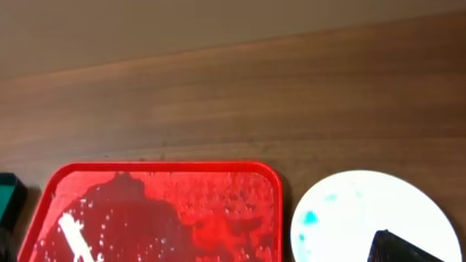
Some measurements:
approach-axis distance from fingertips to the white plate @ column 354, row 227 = 0.296 metres
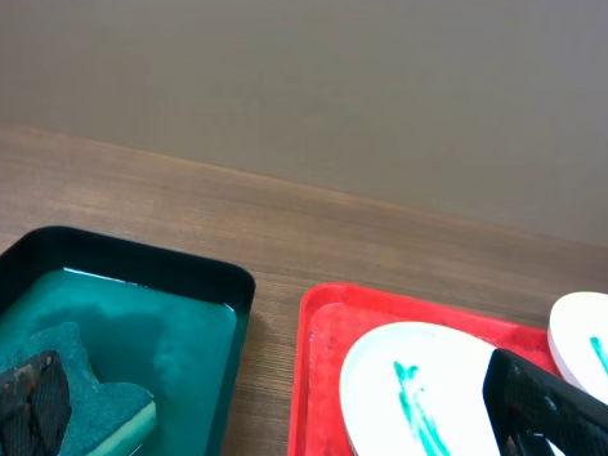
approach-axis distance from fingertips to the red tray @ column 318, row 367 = 0.169 metres
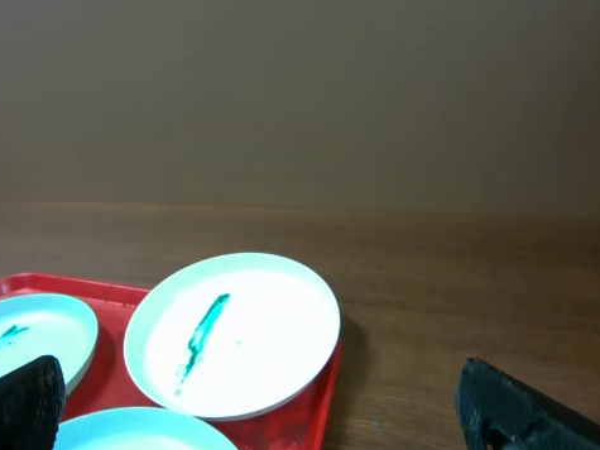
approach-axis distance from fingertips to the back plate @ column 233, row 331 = 0.218 metres
